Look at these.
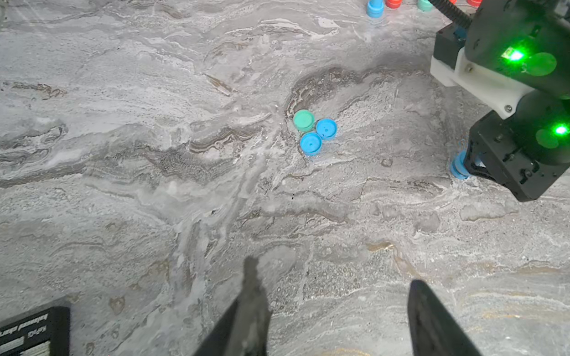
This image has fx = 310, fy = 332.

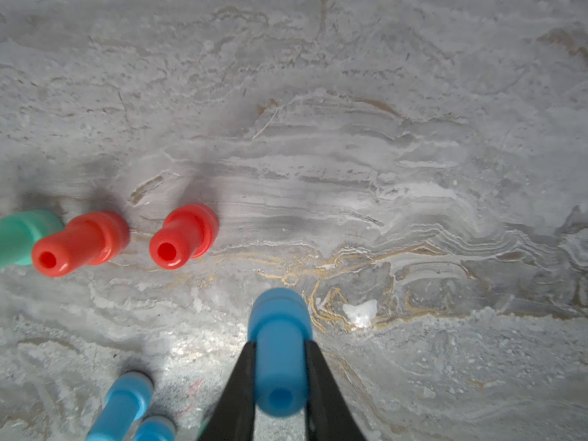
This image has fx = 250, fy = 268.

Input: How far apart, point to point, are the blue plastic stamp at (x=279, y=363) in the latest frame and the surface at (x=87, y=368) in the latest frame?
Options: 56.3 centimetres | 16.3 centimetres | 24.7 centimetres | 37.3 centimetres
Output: 16.3 centimetres
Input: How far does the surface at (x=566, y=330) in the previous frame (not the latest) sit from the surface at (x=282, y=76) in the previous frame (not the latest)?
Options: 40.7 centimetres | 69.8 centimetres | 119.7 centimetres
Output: 40.7 centimetres
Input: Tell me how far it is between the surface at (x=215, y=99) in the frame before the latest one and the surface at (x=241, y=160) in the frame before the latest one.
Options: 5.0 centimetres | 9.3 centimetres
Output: 9.3 centimetres
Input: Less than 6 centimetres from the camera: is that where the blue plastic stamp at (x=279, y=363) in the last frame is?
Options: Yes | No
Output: No
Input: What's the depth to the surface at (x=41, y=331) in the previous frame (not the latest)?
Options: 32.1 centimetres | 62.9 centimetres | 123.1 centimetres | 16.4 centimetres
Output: 32.1 centimetres
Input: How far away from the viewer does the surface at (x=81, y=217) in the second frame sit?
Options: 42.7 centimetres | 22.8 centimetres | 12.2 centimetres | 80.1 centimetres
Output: 12.2 centimetres
